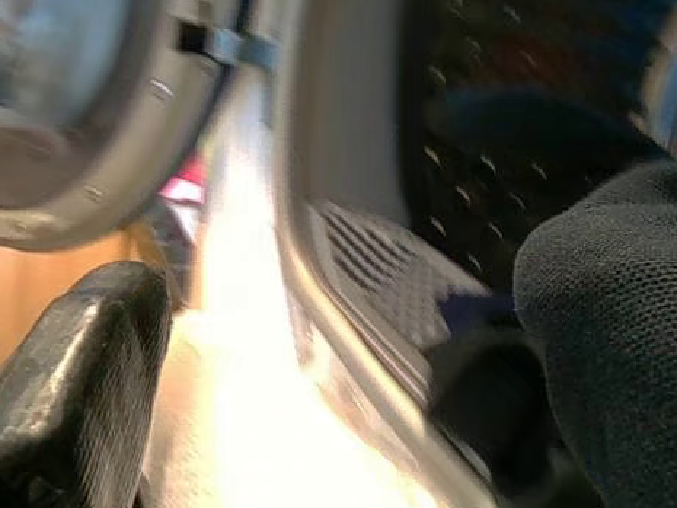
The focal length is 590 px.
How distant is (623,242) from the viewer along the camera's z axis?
0.092 m

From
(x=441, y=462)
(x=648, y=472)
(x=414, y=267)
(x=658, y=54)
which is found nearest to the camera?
(x=648, y=472)

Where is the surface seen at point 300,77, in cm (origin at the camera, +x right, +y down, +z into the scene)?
(-2.1, -9.7, 32.7)

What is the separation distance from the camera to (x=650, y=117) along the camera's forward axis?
63.3cm

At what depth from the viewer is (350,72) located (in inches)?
13.59

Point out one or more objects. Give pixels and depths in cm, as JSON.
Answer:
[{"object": "black knit fabric", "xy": [655, 360], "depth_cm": 7.7}]

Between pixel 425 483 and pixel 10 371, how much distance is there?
0.178m

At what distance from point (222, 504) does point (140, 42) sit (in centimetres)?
25.8

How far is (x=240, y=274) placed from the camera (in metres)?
0.350

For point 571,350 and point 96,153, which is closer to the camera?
point 571,350

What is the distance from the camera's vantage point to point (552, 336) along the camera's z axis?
99 mm

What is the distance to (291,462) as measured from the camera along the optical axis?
269 mm

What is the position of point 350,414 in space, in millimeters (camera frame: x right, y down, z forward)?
(5, 72, 260)

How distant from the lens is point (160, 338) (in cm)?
9.1

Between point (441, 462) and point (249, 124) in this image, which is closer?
point (441, 462)

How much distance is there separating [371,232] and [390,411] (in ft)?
0.389

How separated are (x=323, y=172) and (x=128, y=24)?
14.1 cm

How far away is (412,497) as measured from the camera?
21.4cm
